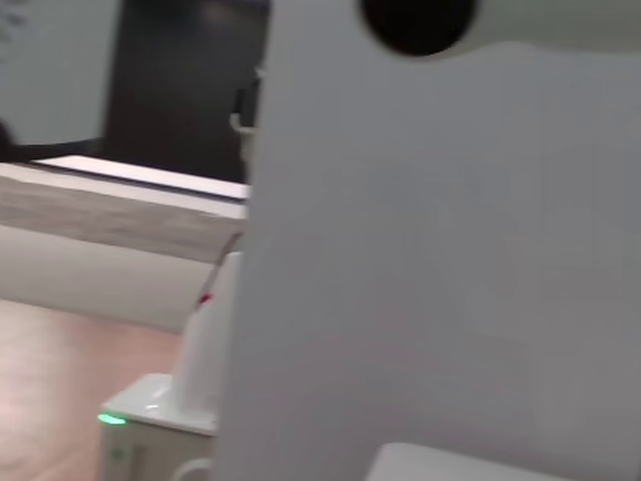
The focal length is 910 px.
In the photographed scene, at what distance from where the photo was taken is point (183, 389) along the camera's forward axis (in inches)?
89.98

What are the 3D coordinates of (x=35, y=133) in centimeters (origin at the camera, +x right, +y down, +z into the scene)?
(-8.5, -3.2, 27.7)

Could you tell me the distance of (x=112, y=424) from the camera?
221.8cm

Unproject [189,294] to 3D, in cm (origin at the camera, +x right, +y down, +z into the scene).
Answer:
(-65.4, 27.1, 459.5)

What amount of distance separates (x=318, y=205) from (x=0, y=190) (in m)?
5.010

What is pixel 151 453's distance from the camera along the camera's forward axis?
2211 mm

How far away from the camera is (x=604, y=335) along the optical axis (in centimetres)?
76.3

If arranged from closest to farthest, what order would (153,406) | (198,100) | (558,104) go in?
(558,104)
(153,406)
(198,100)

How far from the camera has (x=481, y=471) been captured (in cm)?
74.9

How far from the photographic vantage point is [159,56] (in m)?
5.229

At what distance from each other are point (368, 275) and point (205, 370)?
59.27 inches

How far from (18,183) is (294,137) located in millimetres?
5098

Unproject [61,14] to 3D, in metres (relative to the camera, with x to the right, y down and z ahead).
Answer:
(-0.078, -0.068, 0.277)

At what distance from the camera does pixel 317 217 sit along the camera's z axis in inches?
32.16

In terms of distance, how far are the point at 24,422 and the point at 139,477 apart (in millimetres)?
658

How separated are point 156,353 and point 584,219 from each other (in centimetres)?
309.8

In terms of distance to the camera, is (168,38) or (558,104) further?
(168,38)

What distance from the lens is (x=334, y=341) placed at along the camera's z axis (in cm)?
82.4

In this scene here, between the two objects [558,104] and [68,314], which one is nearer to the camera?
[558,104]

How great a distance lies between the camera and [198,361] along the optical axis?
7.408 ft

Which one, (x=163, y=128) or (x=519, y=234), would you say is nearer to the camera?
(x=519, y=234)

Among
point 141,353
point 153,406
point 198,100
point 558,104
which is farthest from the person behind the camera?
point 198,100

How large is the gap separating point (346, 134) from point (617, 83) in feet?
0.762
